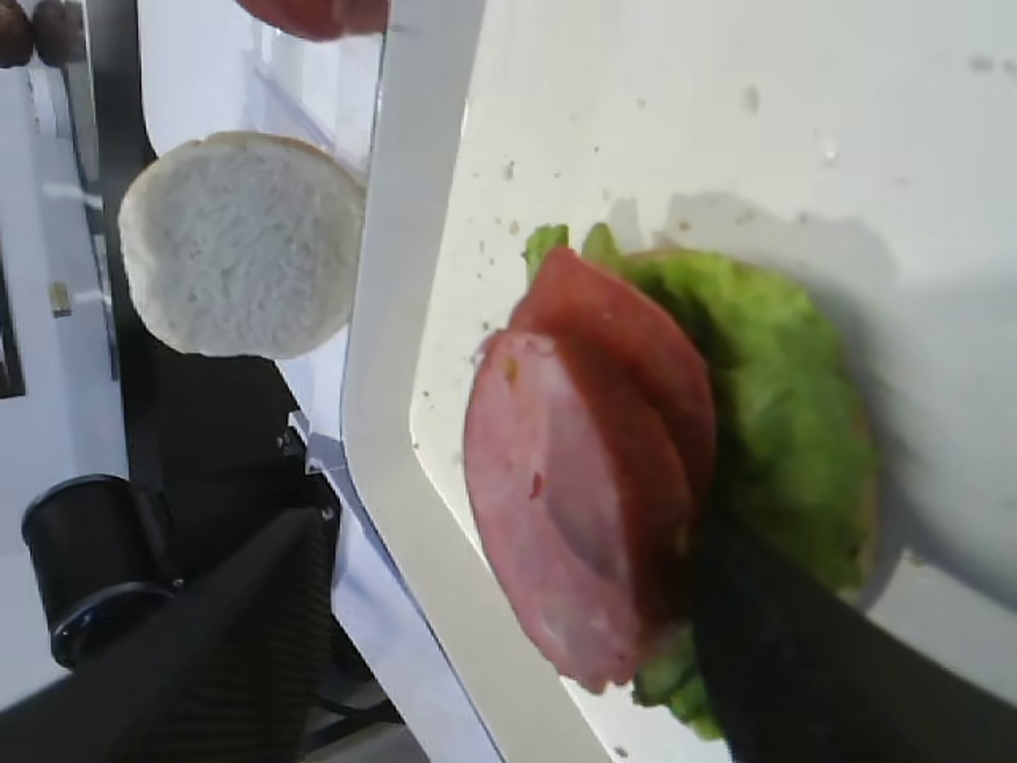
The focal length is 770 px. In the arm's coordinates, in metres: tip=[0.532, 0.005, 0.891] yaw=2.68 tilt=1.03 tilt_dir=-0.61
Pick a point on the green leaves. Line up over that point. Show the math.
Green leaves: at (777, 414)
Going straight down, the gripper lands at: (591, 547)
Gap right in the picture ≈ 0.012 m
Gap up in the picture ≈ 0.023 m
Picture right, in the arm's axes = (cos(yaw), sin(yaw)) = (cos(2.68), sin(2.68)) = (-0.895, 0.445)
Picture up, in the arm's axes = (-sin(yaw), cos(yaw)) = (-0.445, -0.895)
Move = gap right × picture right + gap up × picture up = 0.012 × (-0.895, 0.445) + 0.023 × (-0.445, -0.895) = (-0.021, -0.015) m
Goal = tip + move = (0.532, 0.005) + (-0.021, -0.015) = (0.511, -0.010) m
Length of the move = √((-0.021)² + (-0.015)²) = 0.026 m
Lined up to begin with (within 0.02 m)? 0.026 ≥ 0.02, so no
